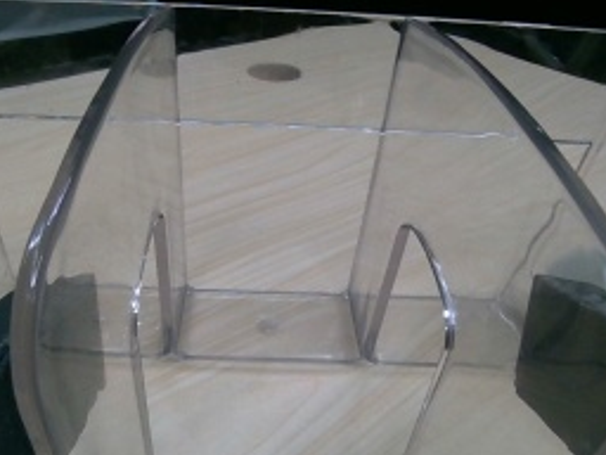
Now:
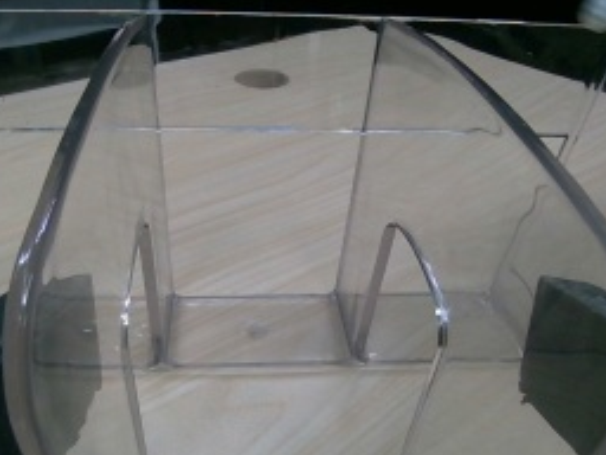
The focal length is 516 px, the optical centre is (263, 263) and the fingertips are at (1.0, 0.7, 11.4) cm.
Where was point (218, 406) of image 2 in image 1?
[227, 399]
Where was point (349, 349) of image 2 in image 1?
[358, 349]
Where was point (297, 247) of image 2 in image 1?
[311, 243]
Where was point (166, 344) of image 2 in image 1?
[177, 335]
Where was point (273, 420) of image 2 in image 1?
[280, 415]
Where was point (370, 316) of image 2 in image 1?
[381, 317]
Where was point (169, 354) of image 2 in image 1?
[179, 345]
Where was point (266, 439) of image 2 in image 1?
[272, 434]
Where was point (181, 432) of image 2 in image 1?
[187, 422]
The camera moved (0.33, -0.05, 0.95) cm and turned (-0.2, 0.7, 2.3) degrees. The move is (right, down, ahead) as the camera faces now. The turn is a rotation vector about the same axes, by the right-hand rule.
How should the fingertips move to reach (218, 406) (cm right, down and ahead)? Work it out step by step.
Match in image 1: (227, 399)
Lens distortion: small
With the camera's turn undone = (227, 399) rotated by (0.2, -0.7, -2.3) degrees = (226, 399)
Disparity in x = 226 − 218 = 8 px, too small to triangulate
Depth by eye ≈ 19.9 cm
Right of the camera = (x − centre x) × depth ÷ focal length = (218 − 263) × 19.9 ÷ 516 = -1.7 cm
Down from the camera = (y − centre y) × depth ÷ focal length = (406 − 263) × 19.9 ÷ 516 = 5.5 cm
Offset = (right, down, depth) − fingertips = (-1.7, 5.5, 19.9) − (1.0, 0.7, 11.4) = (-2.7, 4.8, 8.5) cm
Would closing now pinch that exact spot? no
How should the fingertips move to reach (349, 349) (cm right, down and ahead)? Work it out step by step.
Match in image 1: (358, 349)
Lens distortion: small
With the camera's turn undone = (358, 349) rotated by (0.2, -0.7, -2.3) degrees = (355, 343)
Disparity in x = 355 − 349 = 6 px, too small to triangulate
Depth by eye ≈ 22.2 cm
Right of the camera = (x − centre x) × depth ÷ focal length = (349 − 263) × 22.2 ÷ 516 = 3.7 cm
Down from the camera = (y − centre y) × depth ÷ focal length = (349 − 263) × 22.2 ÷ 516 = 3.7 cm
Offset = (right, down, depth) − fingertips = (3.7, 3.7, 22.2) − (1.0, 0.7, 11.4) = (2.7, 3.0, 10.8) cm
Would closing now pinch that exact spot? no
